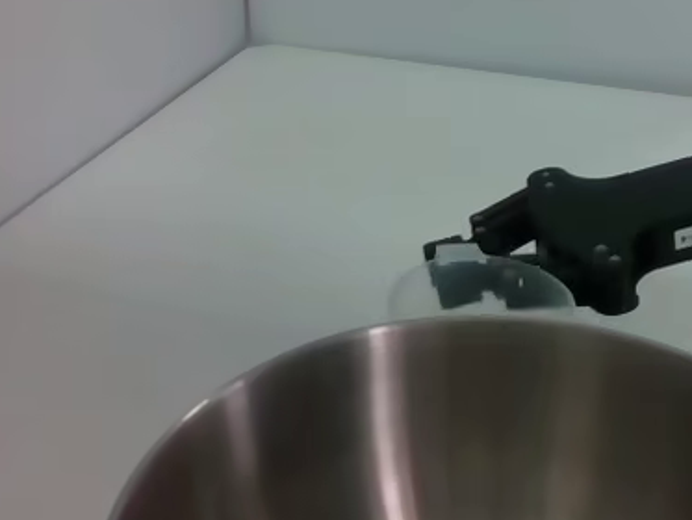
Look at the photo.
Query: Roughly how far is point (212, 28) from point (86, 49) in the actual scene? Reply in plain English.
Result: Estimated: 17.3 cm.
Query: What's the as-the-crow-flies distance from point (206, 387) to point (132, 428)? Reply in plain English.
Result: approx 3.9 cm
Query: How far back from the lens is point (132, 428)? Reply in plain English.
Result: Depth: 48.0 cm.
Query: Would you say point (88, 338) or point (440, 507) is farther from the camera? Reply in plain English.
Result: Point (88, 338) is farther.
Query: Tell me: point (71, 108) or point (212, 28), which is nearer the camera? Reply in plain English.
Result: It's point (71, 108).
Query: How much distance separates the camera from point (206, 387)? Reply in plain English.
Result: Approximately 50.4 cm.
